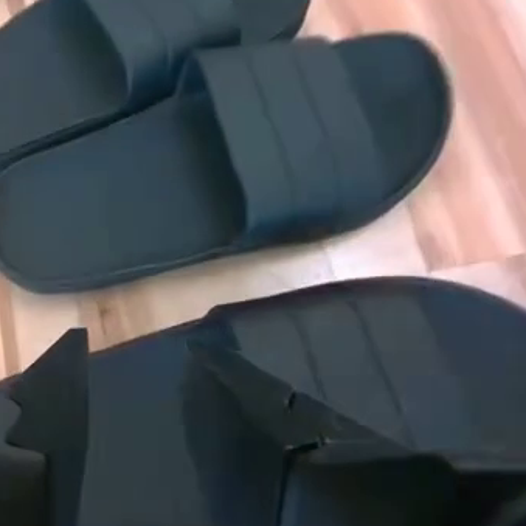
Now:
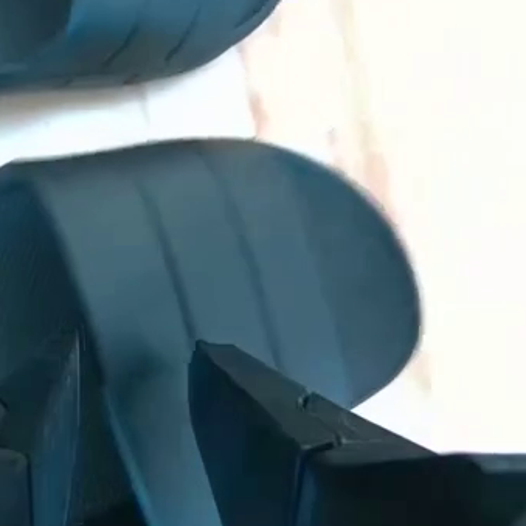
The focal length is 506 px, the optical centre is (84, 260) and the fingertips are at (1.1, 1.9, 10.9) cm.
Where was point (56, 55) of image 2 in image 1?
[245, 239]
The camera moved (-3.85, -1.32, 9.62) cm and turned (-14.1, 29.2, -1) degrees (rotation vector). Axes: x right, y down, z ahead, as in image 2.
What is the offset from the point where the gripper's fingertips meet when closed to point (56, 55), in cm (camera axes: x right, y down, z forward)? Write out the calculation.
Same point in image 1: (245, 239)
Lens distortion: small
With the camera's turn undone = (245, 239) rotated by (14.1, -29.2, 1) degrees = (-18, 111)
Shift in x = -18 - 56 = -74 px
Pixels from centre = -18 - 84 = -102 px
Depth = (focal length × move right - pixels from centre × move ahead) / shift = (506 × (-3.85) - (-102) × 9.62) / (-74) = (-1948.1 - (-981.24)) / (-74) = -966.86 / (-74) = 13.1 cm
Right of the camera = (x - centre x) × depth / focal length = (56 - 84) × 13.1 / 506 = -0.7 cm
Down from the camera = (y - centre y) × depth / focal length = (55 - 260) × 13.1 / 506 = -5.3 cm
From the fingertips = (right, down, depth) - fingertips = (-0.7, -5.3, 13.1) - (1.1, 1.9, 10.9) = (-1.8, -7.2, 2.2) cm
Between the fingers? no
